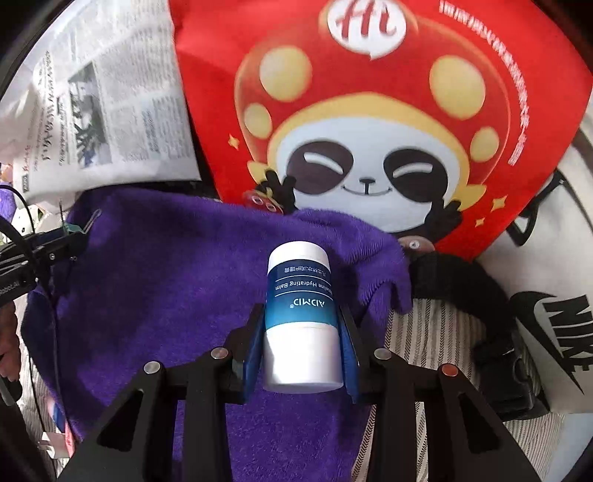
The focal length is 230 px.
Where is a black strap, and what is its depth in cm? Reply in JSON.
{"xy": [458, 281], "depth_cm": 14.0}
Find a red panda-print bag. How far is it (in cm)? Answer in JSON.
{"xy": [423, 119], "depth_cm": 8.0}
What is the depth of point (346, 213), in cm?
14.0
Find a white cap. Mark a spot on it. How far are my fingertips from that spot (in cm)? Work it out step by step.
Where the fingertips would meet: pixel (303, 315), depth ≈ 12.9 cm
White cap: pixel (295, 250), depth ≈ 11.8 cm
Forward = object depth - fingertip depth = 11.8 - 12.9 = -1.1 cm
Right of the fingertips ≈ -0.4 cm
Down from the fingertips ≈ -3.8 cm
Straight-line distance = sqrt(forward^2 + right^2 + down^2) = sqrt((-1.1)^2 + (-0.4)^2 + (-3.8)^2) = 4.0 cm
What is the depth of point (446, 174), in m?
0.099
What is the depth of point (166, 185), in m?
0.161
